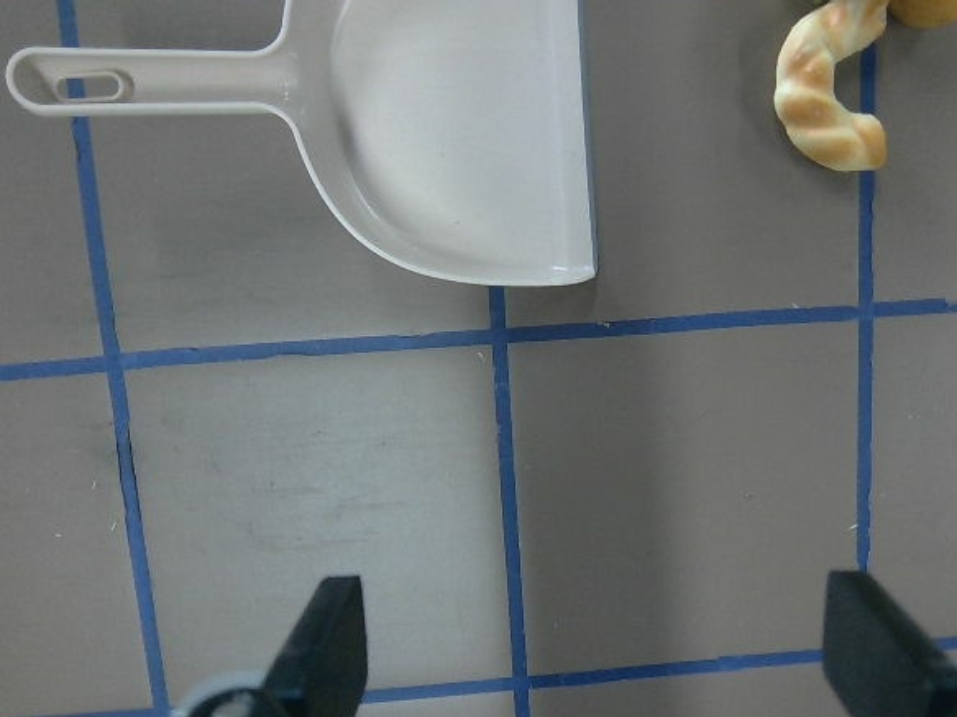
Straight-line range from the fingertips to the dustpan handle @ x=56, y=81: 38.2 cm.
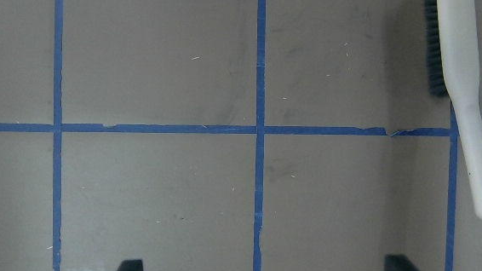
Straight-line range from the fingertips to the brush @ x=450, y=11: 38.7 cm.
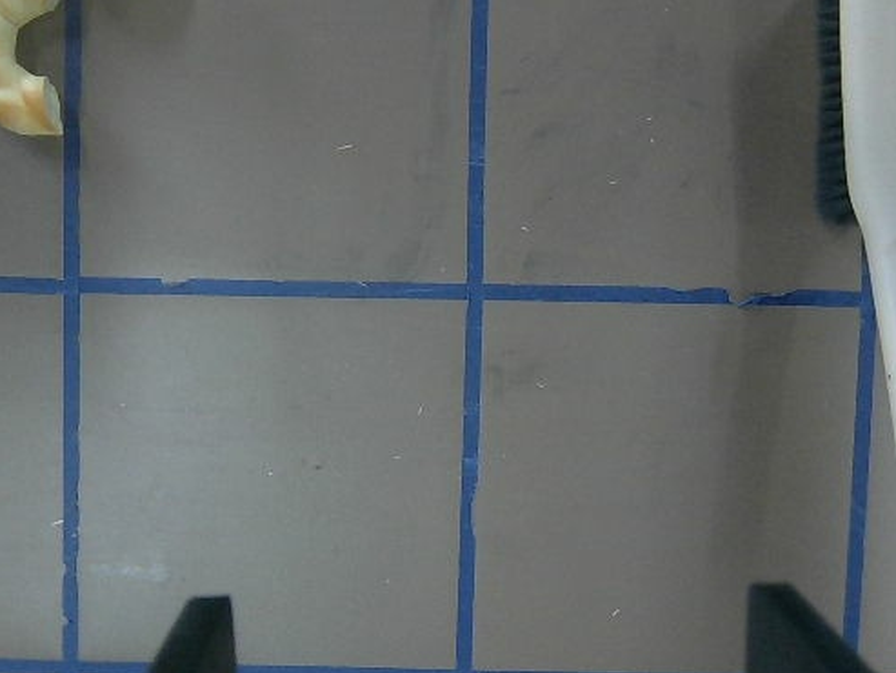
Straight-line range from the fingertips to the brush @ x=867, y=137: 39.4 cm.
